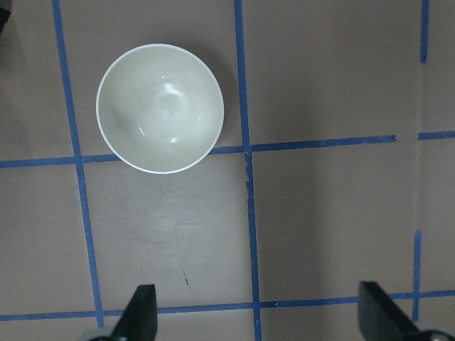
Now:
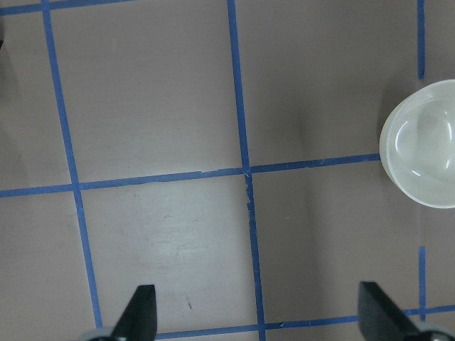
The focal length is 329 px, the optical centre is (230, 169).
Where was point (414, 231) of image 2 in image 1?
[411, 215]
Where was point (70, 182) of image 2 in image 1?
[72, 154]
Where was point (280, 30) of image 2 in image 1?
[285, 9]
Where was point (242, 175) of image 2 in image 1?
[242, 154]
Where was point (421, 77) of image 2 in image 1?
[423, 61]
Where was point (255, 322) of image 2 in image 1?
[250, 300]
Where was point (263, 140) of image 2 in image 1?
[264, 119]
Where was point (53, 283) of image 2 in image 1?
[53, 255]
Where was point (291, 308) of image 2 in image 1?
[287, 287]
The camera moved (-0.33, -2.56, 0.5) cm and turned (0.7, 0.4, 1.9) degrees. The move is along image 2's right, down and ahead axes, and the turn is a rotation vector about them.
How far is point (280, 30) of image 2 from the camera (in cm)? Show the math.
In image 1: (285, 9)
Lens distortion: small
Corrected for the turn = (285, 9) rotated by (-0.7, -0.4, -1.9) degrees = (277, 12)
Parallax in y = 12 - 30 = -18 px
Pixels from centre = 12 - 169 = -157 px
Depth = (focal length · move down - pixels from centre · move ahead) / parallax = (329 · (-2.56) - (-157) · 0.5) / (-18) = (-842.24 - (-78.5)) / (-18) = -763.74 / (-18) = 42.4 cm
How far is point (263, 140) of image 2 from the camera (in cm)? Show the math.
In image 1: (264, 119)
Lens distortion: small
Corrected for the turn = (264, 119) rotated by (-0.7, -0.4, -1.9) degrees = (260, 122)
Parallax in y = 122 - 140 = -18 px
Pixels from centre = 122 - 169 = -47 px
Depth = (focal length · move down - pixels from centre · move ahead) / parallax = (329 · (-2.56) - (-47) · 0.5) / (-18) = (-842.24 - (-23.5)) / (-18) = -818.74 / (-18) = 45.5 cm
